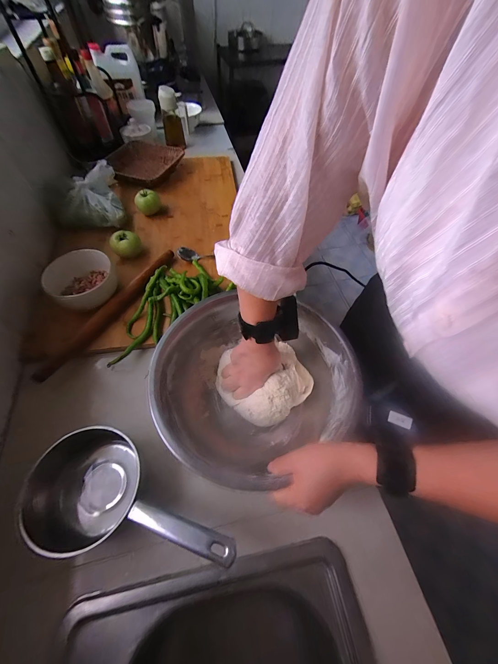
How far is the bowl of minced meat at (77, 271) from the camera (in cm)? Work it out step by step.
Edge pixels: (40, 279), (118, 279)
Real span ≈ 16.8 cm
Span in pixels = 118 − 40 = 78 px
Focal length ≈ 260 px
Depth = focal length × real span ÷ span in pixels = 260 × 16.8 ÷ 78 = 56.0 cm
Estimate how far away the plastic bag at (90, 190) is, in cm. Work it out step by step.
Edge pixels: (103, 159), (103, 228)
Real span ≈ 19.3 cm
Span in pixels = 228 − 159 = 69 px
Depth = focal length × real span ÷ span in pixels = 260 × 19.3 ÷ 69 = 72.7 cm
